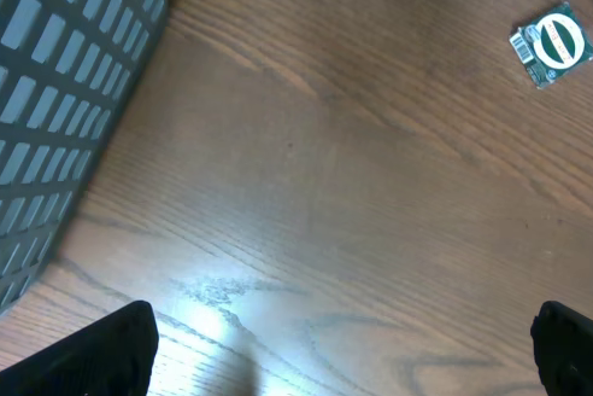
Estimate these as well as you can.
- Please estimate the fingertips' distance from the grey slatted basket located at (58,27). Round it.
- Looks like 0.23 m.
